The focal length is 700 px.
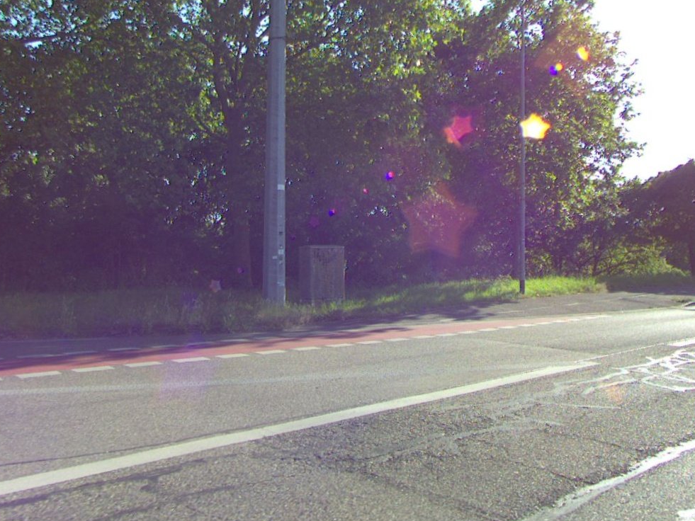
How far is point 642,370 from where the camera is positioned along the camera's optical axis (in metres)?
9.12

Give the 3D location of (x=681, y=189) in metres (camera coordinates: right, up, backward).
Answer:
(15.12, 3.17, -34.15)

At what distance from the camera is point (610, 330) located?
1364 cm

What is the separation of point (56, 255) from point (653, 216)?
27311 mm

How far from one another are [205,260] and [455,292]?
1020 cm

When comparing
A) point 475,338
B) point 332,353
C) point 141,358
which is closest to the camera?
point 141,358

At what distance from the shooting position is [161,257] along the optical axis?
905 inches

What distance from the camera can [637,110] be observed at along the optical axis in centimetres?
2520

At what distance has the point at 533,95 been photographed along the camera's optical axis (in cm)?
2566

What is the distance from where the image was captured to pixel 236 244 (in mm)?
21579

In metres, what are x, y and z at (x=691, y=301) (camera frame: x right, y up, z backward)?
(9.78, -1.12, -21.64)

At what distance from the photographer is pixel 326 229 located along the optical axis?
88.4 ft

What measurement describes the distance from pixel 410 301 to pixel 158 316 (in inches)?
267

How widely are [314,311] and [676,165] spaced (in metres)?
26.1

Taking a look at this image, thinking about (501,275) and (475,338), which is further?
(501,275)

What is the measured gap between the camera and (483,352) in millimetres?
10537

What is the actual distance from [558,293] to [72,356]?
1585cm

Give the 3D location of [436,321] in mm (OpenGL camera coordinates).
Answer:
(1855, -1253, -15364)

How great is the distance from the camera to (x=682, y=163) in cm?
3497

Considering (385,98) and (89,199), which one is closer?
(385,98)

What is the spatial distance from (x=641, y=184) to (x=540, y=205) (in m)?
15.0

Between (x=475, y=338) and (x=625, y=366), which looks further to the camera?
(x=475, y=338)

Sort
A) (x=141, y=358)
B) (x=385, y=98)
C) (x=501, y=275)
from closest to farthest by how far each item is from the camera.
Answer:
(x=141, y=358)
(x=385, y=98)
(x=501, y=275)
